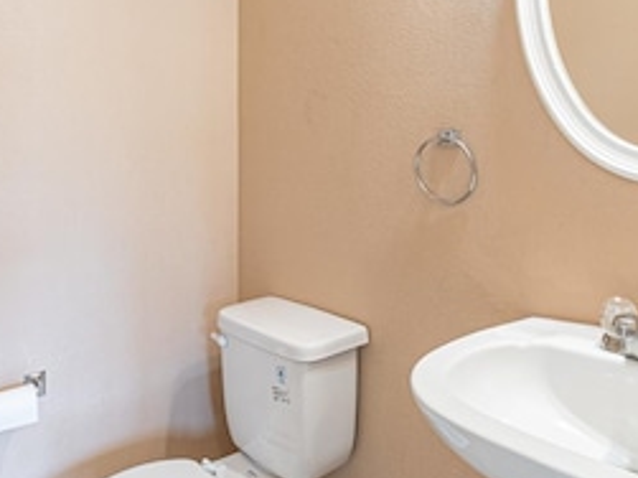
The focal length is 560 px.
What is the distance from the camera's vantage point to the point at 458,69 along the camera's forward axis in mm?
1160

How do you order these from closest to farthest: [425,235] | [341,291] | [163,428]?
[425,235]
[341,291]
[163,428]

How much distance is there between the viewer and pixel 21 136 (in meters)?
1.44

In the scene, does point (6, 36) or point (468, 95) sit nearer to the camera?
point (468, 95)

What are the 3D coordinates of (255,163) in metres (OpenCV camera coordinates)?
(-0.20, -0.26, 1.77)

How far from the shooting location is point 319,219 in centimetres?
156

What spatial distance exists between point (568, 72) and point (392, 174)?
0.48 m

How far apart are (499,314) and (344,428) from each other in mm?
547

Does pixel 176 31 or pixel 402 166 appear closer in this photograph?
pixel 402 166

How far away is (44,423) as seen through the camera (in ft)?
5.26

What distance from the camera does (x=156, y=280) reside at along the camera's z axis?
68.2 inches

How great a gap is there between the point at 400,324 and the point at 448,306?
0.16 metres

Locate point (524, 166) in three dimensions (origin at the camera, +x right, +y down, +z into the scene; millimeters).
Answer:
(410, -154, 1089)

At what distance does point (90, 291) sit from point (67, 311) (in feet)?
0.25

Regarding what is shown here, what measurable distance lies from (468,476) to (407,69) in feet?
2.98

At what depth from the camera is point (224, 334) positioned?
1.61 m

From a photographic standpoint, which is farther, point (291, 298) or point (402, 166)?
point (291, 298)

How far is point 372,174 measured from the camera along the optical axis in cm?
139

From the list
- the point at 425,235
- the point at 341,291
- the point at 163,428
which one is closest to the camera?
the point at 425,235

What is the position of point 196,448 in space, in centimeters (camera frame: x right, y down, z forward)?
(-38, 63, 191)

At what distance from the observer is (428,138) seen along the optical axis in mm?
1249

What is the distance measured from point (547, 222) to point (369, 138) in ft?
1.61

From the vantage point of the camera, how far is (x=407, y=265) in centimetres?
135
